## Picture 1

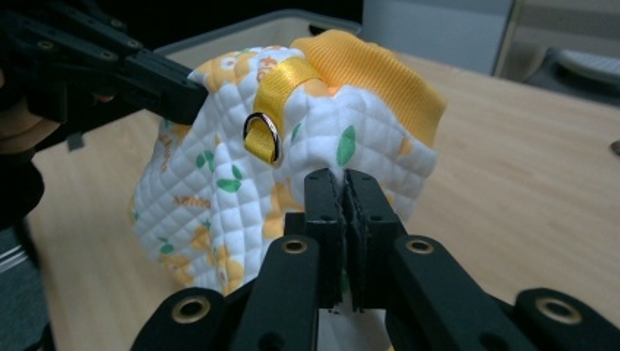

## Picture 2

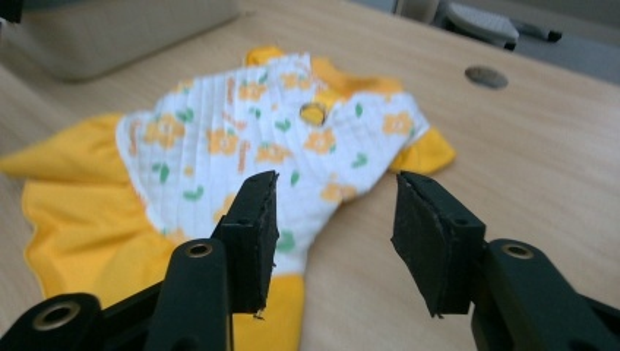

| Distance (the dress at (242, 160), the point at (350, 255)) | 10.8 centimeters |
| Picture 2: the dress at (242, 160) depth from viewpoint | 24.7 centimeters |
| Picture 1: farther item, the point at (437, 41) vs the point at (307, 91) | the point at (437, 41) |
